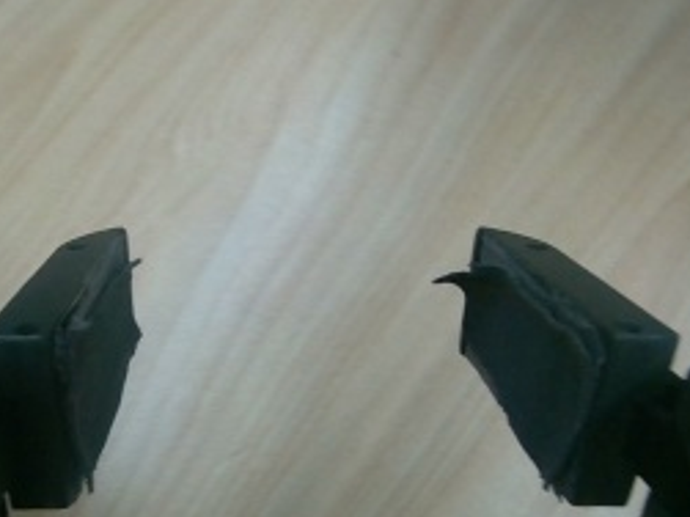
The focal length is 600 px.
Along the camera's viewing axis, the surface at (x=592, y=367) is 7.9 cm out.
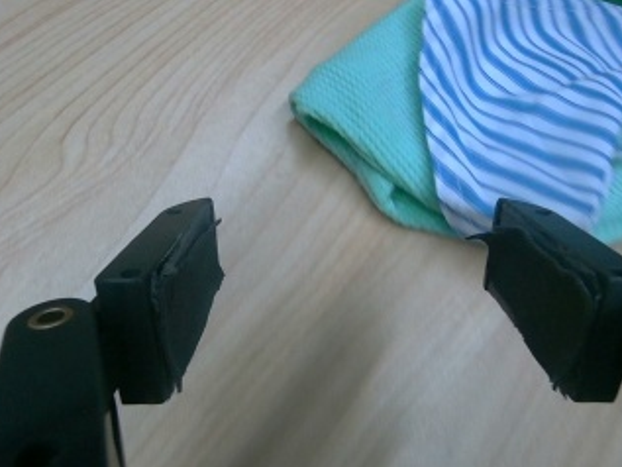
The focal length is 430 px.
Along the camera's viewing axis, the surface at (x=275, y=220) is 14.7 cm out.
